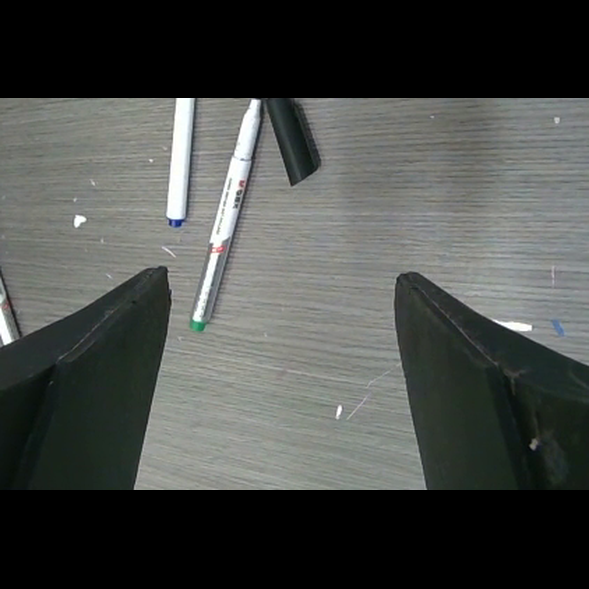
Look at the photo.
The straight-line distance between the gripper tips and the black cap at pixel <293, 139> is 4.4 inches.
